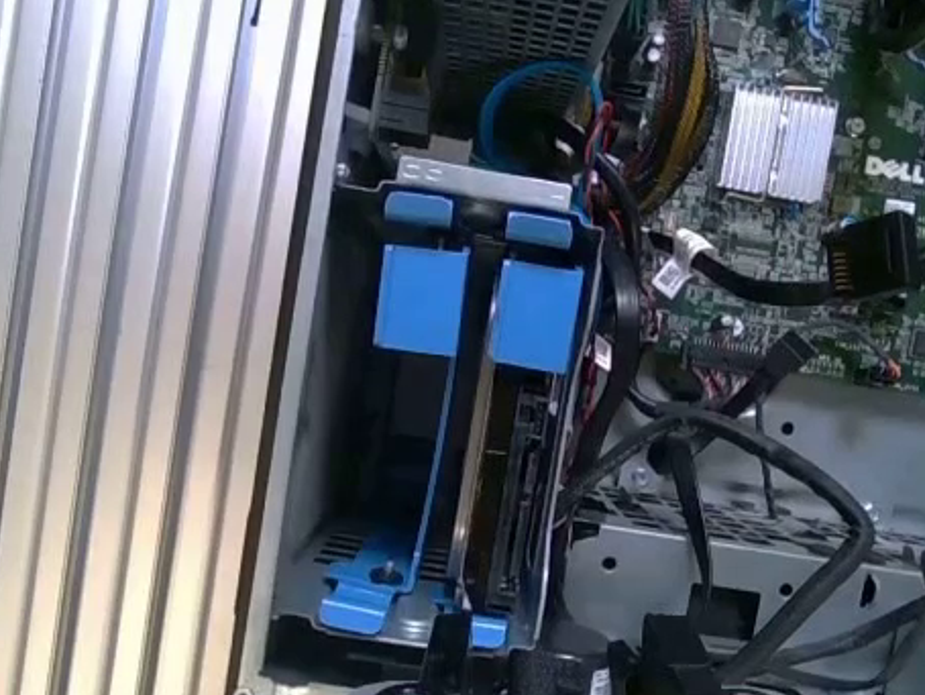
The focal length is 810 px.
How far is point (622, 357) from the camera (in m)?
0.238
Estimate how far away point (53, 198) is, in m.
0.346
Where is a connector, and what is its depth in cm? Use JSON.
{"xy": [875, 249], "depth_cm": 14.2}
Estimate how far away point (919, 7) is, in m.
0.282
